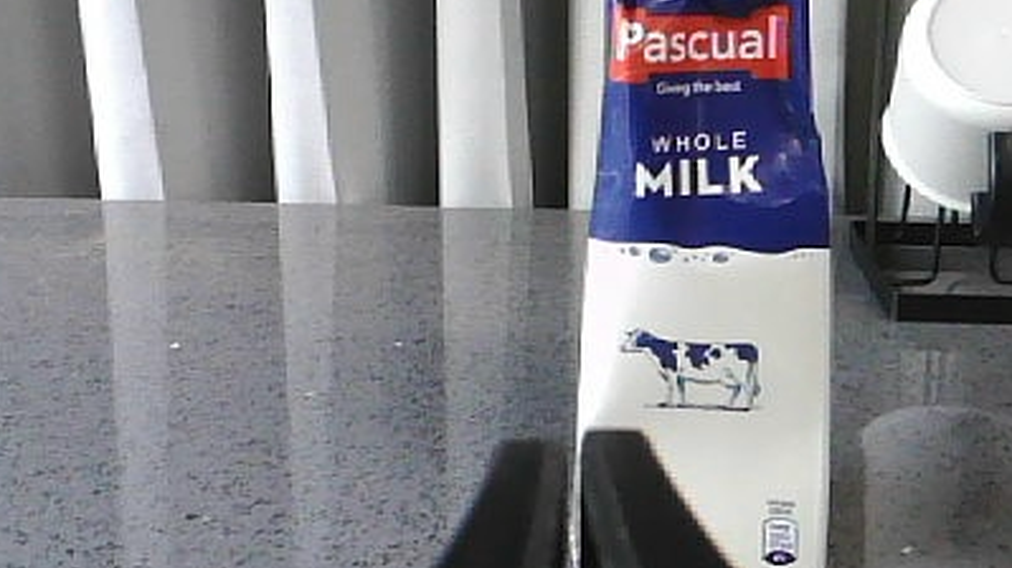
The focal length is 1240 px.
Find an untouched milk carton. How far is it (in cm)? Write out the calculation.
Position in the image: (706, 330)
Edges: (589, 238), (828, 242)
Size in the image = √((828 - 589)² + (242 - 238)²) = 239 px
Actual size ≈ 6.6 cm
Depth = focal length × actual size / size in the image = 1240 × 6.6 / 239 = 34.2 cm
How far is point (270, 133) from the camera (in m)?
0.848
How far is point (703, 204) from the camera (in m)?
0.340
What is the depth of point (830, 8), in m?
0.760
